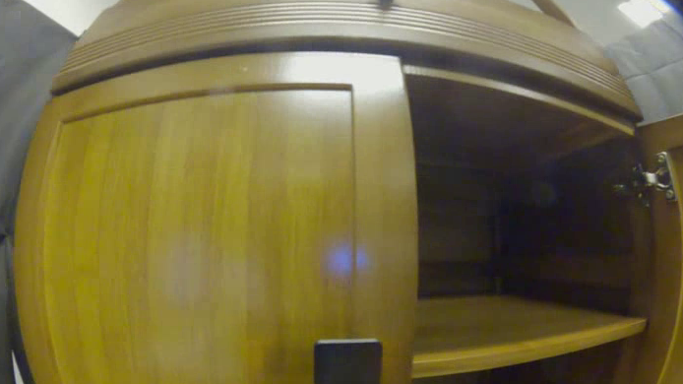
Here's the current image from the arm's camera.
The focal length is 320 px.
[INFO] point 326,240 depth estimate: 17 centimetres
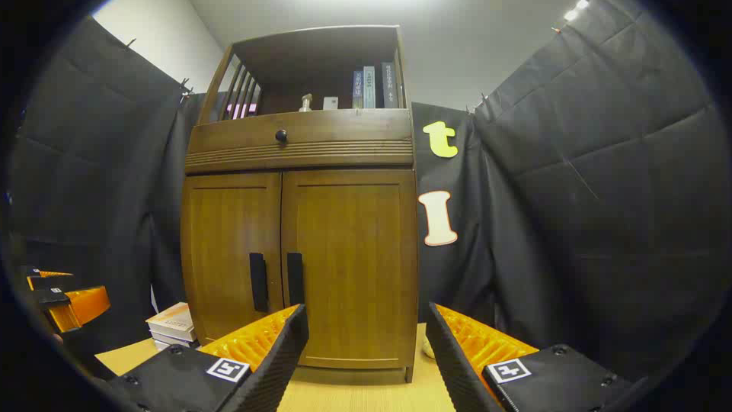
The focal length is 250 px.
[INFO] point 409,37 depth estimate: 165 centimetres
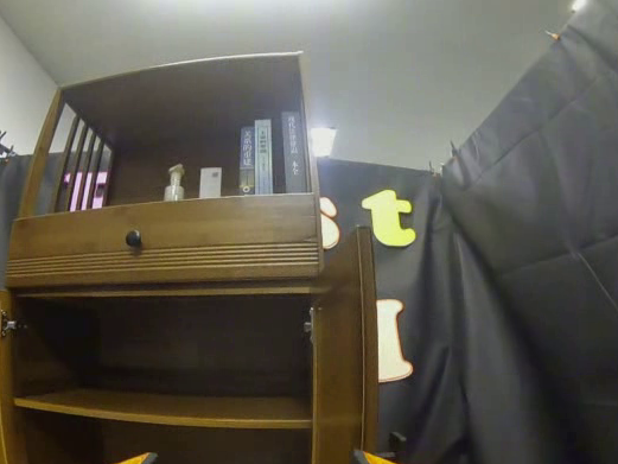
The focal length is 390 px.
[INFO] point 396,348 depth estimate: 126 centimetres
